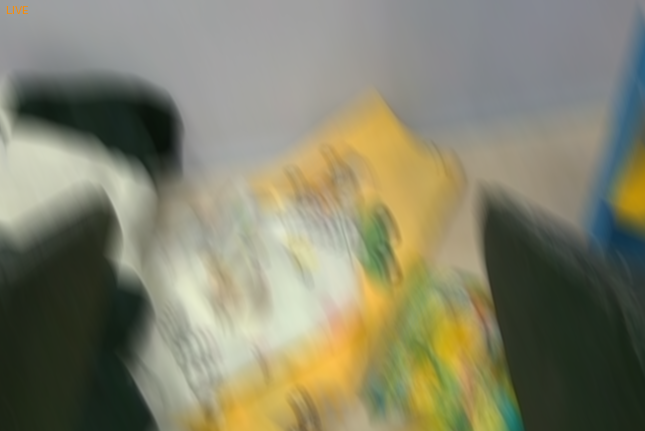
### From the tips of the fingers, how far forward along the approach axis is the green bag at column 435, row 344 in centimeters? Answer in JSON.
{"result_cm": 11.2}

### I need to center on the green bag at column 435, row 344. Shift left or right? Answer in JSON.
{"result": "right"}

